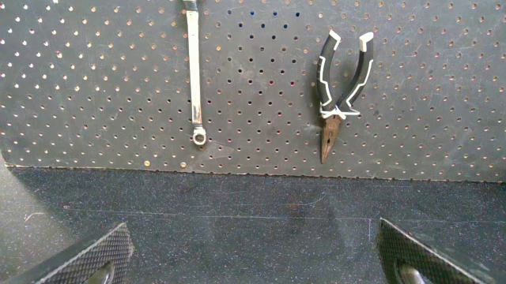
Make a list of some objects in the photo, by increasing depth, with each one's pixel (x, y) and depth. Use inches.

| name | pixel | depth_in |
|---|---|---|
| black and white pliers | [334, 109] | 12.2 |
| silver metal wrench | [199, 135] | 13.7 |

